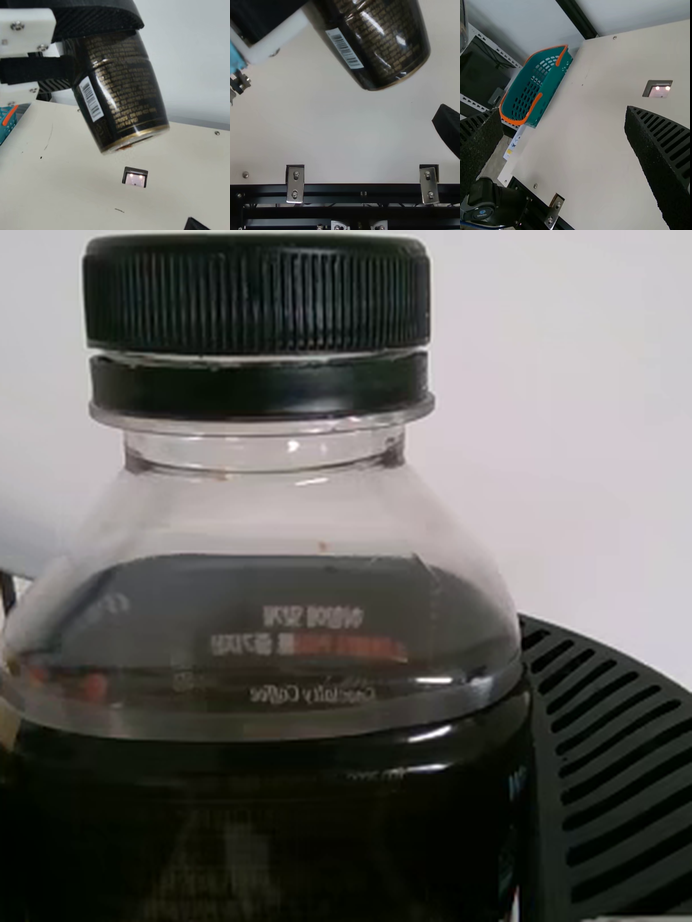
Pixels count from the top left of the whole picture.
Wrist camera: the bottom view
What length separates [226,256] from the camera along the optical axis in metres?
0.086

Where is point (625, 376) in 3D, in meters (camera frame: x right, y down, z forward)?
(0.225, -0.160, 0.720)

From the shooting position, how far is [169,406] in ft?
0.301

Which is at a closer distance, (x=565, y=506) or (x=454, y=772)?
(x=454, y=772)

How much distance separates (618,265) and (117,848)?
626mm

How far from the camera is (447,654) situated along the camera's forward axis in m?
0.090

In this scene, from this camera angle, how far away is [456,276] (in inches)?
23.82

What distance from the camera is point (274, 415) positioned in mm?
90

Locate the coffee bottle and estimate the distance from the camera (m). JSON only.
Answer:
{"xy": [265, 880], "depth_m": 0.085}

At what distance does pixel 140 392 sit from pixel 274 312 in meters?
0.016

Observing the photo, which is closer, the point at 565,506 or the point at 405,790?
the point at 405,790

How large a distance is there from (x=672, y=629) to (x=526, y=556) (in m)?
0.384

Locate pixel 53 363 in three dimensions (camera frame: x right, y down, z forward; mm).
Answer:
(-200, -145, 614)

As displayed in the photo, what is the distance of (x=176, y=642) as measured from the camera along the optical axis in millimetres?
87

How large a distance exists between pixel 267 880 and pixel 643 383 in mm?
720

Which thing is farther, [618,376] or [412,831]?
[618,376]

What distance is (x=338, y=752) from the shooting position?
83 millimetres

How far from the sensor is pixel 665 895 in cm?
7.8
